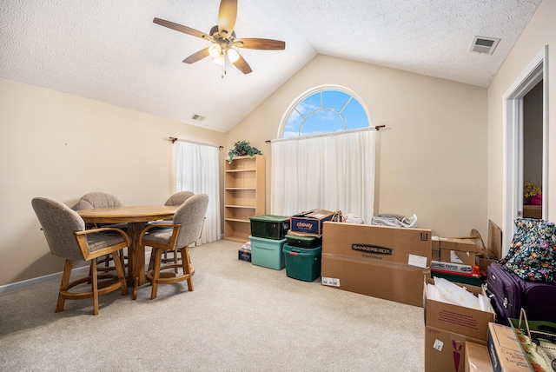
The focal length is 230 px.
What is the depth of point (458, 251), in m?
2.25
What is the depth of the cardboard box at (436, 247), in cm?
234.4
